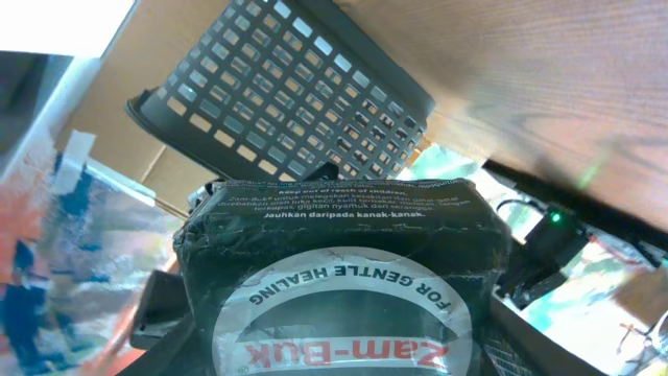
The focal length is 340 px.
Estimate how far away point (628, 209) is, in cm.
36.4
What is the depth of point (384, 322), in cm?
7.0
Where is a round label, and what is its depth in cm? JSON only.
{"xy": [344, 307], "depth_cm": 6.9}
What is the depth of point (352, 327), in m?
0.070
